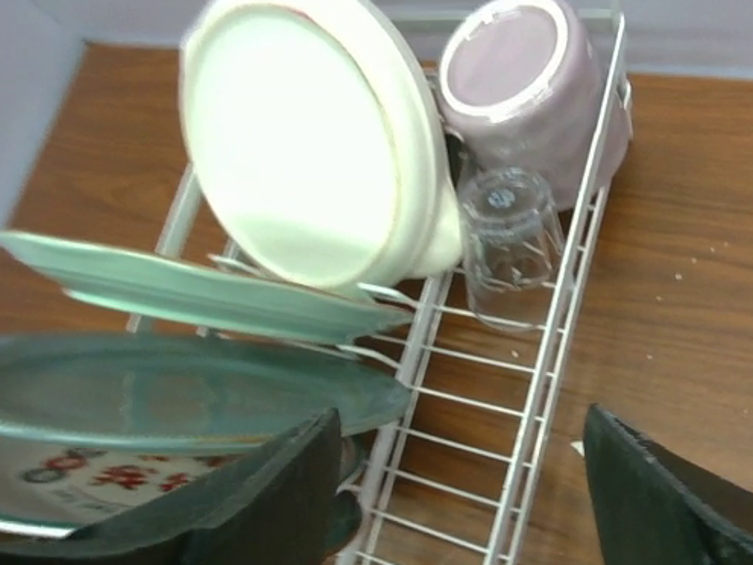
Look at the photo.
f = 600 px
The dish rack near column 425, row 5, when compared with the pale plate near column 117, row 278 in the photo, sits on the right.
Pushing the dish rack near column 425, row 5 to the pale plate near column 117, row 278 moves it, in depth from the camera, closer
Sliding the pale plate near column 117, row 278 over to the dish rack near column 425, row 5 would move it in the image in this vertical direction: up.
